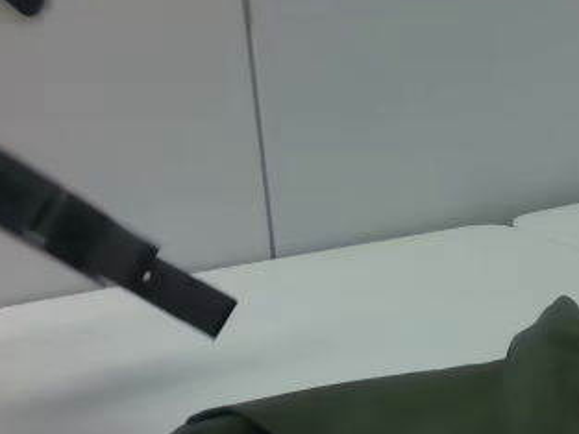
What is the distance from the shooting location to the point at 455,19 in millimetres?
924

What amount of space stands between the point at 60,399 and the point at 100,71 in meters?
0.283

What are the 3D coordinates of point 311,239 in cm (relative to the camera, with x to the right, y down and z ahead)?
(1.8, 1.8, 92.0)

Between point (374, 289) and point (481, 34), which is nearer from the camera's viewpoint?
point (374, 289)

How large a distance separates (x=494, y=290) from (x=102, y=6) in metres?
0.344

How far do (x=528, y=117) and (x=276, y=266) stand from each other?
26.5 centimetres

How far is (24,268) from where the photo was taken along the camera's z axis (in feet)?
2.785

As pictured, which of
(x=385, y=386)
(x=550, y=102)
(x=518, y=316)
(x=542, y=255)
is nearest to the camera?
(x=385, y=386)

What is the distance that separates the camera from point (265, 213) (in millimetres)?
905

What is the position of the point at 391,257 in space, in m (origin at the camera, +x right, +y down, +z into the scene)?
(0.079, 0.031, 0.871)

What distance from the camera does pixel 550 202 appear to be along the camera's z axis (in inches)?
38.95

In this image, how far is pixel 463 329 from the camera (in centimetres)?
68.6

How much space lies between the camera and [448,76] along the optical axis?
3.057 feet

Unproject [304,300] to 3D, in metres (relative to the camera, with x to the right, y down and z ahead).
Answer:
(0.010, 0.058, 0.785)

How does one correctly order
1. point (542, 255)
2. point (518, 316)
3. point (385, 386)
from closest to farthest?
point (385, 386)
point (518, 316)
point (542, 255)

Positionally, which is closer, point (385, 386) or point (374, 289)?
point (385, 386)

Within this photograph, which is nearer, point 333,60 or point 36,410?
point 36,410

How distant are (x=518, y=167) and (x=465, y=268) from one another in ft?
0.615

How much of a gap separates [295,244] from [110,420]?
1.094 feet

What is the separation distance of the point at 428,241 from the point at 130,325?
26.8cm

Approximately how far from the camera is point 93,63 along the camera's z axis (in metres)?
0.837

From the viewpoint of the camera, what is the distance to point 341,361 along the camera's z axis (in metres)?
0.659

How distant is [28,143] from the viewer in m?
0.833
